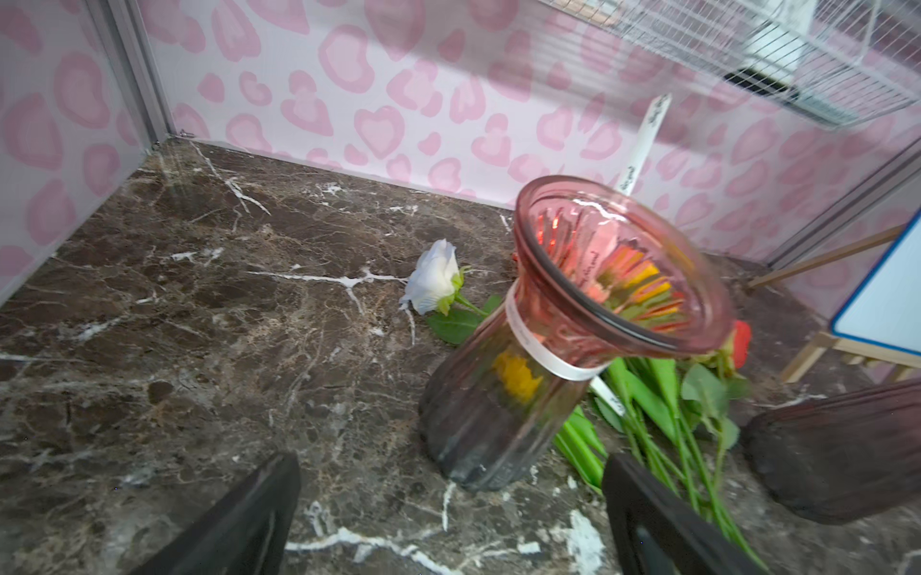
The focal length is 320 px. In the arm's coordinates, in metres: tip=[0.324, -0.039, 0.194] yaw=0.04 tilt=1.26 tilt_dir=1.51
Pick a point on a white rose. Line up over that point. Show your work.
White rose: pixel (436, 280)
Going straight down, the gripper lands at: (369, 557)
Gap right in the image ≈ 0.023 m
Gap up in the image ≈ 0.195 m
Image right, in the arm's axes = (cos(yaw), sin(yaw)) = (cos(0.04), sin(0.04)) = (0.999, 0.040)
Image up, in the arm's axes = (-sin(yaw), cos(yaw)) = (-0.040, 0.999)
Move = gap right * image right + gap up * image up = 0.023 * (0.999, 0.040) + 0.195 * (-0.040, 0.999) = (0.015, 0.196) m
Target = tip + move = (0.324, -0.039) + (0.015, 0.196) = (0.339, 0.157) m
Length of the move = sqrt(0.015^2 + 0.196^2) = 0.197 m
Lined up to begin with (within 0.02 m)? 0.197 >= 0.02, so no
